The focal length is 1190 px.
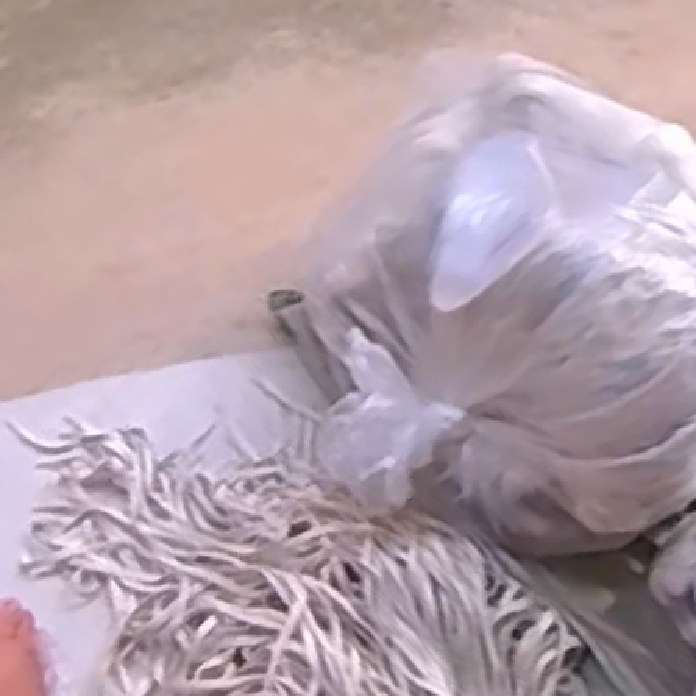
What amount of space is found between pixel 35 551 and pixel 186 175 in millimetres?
558

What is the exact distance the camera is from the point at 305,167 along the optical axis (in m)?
1.491

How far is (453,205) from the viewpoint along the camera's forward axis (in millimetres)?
1075

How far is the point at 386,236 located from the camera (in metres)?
1.117

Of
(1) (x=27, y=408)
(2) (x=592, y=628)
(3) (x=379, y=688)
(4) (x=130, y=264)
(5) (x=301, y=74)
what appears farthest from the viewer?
(5) (x=301, y=74)

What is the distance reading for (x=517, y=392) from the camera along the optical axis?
106.2 centimetres

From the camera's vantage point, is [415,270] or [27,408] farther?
[27,408]

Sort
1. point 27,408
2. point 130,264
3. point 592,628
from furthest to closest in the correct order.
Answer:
point 130,264 → point 27,408 → point 592,628

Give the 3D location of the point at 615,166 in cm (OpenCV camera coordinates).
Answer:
(24.5, -16.8, 112.5)

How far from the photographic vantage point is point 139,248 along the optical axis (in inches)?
54.70

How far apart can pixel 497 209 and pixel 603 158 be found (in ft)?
0.465

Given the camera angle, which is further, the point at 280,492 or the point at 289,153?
the point at 289,153

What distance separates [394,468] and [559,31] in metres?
0.976

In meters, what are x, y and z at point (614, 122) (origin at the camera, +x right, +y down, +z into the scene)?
(0.256, -0.219, 1.180)

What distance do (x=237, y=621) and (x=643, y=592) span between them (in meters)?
0.378

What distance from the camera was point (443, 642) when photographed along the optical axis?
102.4cm

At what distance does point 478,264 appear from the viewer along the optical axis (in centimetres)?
104.6

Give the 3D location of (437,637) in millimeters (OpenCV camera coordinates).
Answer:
(75, 246, 1022)

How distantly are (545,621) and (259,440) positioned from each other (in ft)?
1.092

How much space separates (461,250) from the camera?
106.1 cm

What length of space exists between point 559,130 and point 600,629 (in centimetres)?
47.0

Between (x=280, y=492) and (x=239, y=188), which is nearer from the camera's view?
(x=280, y=492)

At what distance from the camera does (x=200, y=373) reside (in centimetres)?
126.0
